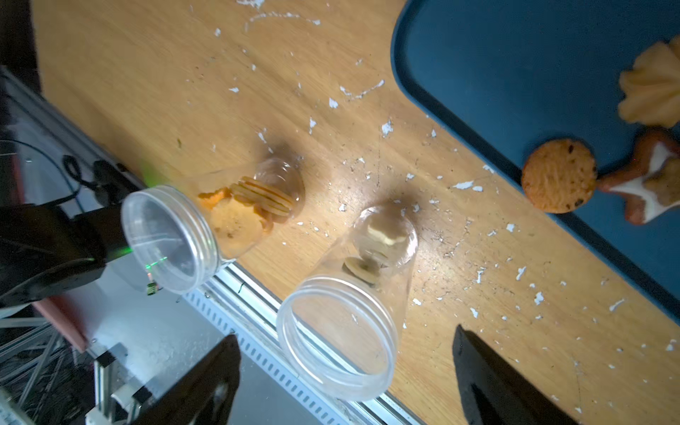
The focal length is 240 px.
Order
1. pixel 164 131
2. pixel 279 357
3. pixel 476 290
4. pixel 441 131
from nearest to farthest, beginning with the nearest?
pixel 441 131, pixel 476 290, pixel 164 131, pixel 279 357

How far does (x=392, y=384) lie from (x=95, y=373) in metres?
0.753

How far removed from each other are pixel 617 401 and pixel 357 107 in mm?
306

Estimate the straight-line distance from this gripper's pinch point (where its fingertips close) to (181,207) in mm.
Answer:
116

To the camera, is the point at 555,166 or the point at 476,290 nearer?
the point at 555,166

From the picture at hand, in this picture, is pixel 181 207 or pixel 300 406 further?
pixel 300 406

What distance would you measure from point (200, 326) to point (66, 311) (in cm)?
49.6

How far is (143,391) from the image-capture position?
0.555 metres

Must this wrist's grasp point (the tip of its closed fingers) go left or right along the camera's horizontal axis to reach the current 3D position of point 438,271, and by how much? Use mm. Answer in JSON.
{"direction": "right", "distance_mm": 83}

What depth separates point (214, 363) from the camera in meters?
0.081

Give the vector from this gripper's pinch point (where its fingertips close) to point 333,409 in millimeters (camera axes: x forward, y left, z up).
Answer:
(225, 16, -200)

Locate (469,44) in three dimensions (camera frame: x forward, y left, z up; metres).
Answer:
(0.152, -0.080, 0.099)

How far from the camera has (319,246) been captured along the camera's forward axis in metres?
0.251

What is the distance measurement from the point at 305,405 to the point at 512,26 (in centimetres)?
44.1

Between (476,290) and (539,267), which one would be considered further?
(476,290)

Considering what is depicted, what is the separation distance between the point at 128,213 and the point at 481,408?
19.5cm

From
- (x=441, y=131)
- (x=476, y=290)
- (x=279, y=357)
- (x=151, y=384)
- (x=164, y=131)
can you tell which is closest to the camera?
(x=441, y=131)

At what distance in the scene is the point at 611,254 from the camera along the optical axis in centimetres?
16.0

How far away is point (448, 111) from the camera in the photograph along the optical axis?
0.553ft

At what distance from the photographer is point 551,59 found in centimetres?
14.1

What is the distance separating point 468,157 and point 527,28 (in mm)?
75

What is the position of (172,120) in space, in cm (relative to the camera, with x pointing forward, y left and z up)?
(26.9, 19.4, 9.5)

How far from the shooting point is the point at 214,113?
0.245m

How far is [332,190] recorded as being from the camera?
224 millimetres

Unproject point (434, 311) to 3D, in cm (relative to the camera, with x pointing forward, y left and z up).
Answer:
(22.6, -8.6, -9.0)

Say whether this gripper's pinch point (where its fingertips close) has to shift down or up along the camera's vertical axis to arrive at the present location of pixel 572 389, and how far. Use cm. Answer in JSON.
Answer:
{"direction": "down", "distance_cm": 9.1}

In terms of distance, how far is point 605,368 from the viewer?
0.187 metres
